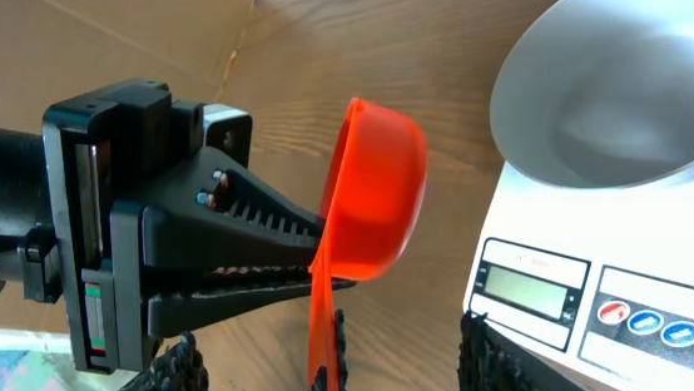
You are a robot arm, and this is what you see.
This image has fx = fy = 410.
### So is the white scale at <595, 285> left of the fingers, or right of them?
right

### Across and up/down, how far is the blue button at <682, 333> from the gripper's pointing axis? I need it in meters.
right by 0.177 meters, down by 0.061 meters

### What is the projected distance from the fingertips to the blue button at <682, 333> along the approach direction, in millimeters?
85 millimeters

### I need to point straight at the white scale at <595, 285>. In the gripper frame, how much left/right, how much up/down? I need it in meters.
right by 0.156 meters, down by 0.057 meters

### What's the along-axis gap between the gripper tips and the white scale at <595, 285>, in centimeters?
12.2 centimeters

